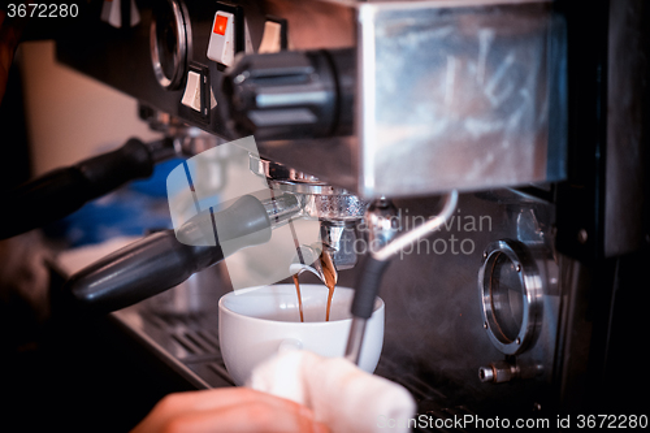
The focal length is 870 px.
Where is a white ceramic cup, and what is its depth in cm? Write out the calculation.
Position in the image: (285, 328)
Opposite edges: (219, 328), (382, 324)
Apparent size = sqrt((382 - 219)^2 + (328 - 324)^2) = 163 px
Actual size: about 9.9 cm
Depth = focal length * actual size / apparent size = 870 * 9.9 / 163 = 52.8 cm
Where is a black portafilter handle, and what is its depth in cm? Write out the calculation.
Position in the image: (168, 258)
Opposite edges: (74, 297), (267, 216)
Apparent size = sqrt((267 - 74)^2 + (297 - 216)^2) = 209 px
Actual size: about 12.9 cm
Depth = focal length * actual size / apparent size = 870 * 12.9 / 209 = 53.7 cm
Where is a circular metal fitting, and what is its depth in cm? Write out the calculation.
Position in the image: (510, 295)
Opposite edges: (507, 239), (514, 354)
Apparent size = sqrt((514 - 507)^2 + (354 - 239)^2) = 115 px
Actual size: about 6.7 cm
Depth = focal length * actual size / apparent size = 870 * 6.7 / 115 = 50.7 cm
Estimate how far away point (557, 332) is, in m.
0.469
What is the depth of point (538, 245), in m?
0.482
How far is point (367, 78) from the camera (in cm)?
37.4
